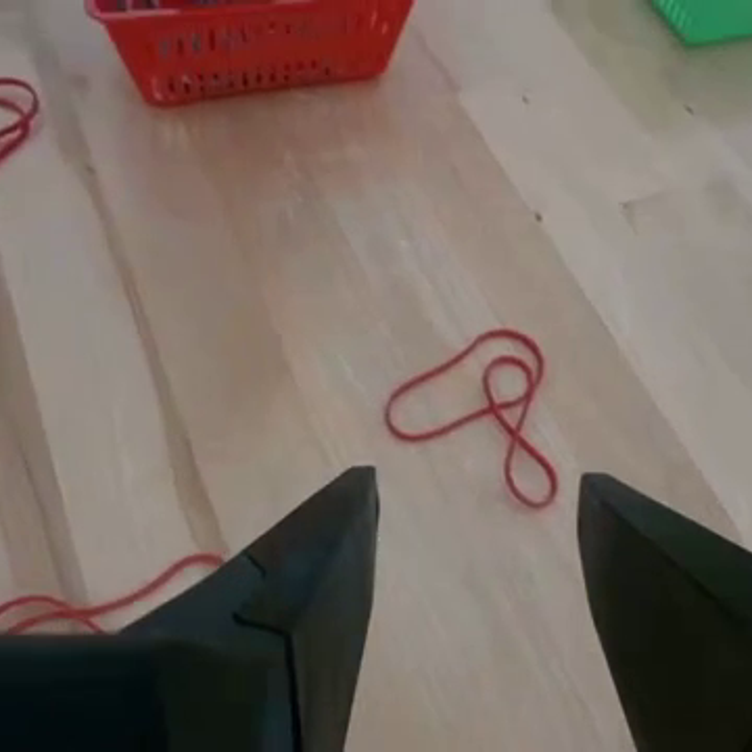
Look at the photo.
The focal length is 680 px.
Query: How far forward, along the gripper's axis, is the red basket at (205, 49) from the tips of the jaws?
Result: About 24.2 cm
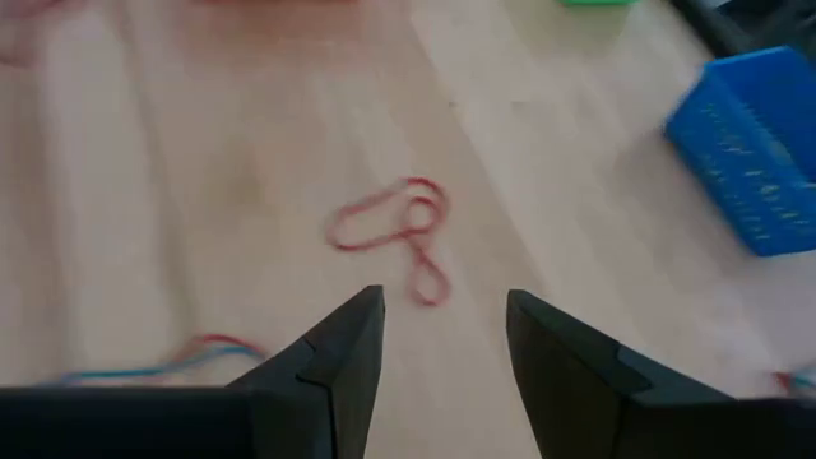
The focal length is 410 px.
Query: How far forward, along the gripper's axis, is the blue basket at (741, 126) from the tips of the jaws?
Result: About 19.0 cm
